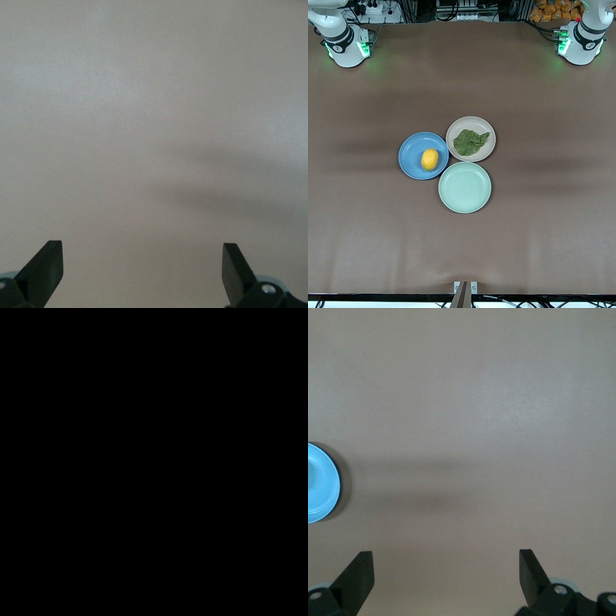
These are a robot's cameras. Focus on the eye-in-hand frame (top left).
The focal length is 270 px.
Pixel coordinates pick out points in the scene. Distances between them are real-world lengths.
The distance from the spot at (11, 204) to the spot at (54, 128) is 7.9in.
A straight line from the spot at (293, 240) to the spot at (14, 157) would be 25.7in long.
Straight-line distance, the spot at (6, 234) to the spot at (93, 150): 11.2in.
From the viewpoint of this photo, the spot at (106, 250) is 24.6in away.
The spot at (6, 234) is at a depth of 24.6in.
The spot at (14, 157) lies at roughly 23.7in from the camera.
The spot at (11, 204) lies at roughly 24.3in from the camera.
